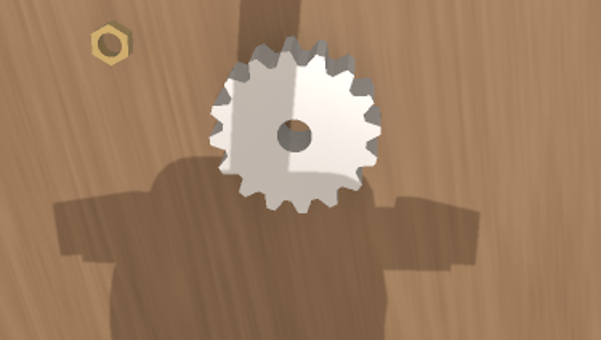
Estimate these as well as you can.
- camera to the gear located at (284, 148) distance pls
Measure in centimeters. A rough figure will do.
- Roughly 22 cm.
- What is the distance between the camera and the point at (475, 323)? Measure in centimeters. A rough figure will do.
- Roughly 25 cm.
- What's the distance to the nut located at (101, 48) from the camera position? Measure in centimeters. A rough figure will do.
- Roughly 22 cm.
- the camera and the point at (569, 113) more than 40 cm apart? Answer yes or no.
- No.
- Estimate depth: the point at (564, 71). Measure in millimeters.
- Roughly 219 mm.
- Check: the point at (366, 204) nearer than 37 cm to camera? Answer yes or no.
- Yes.
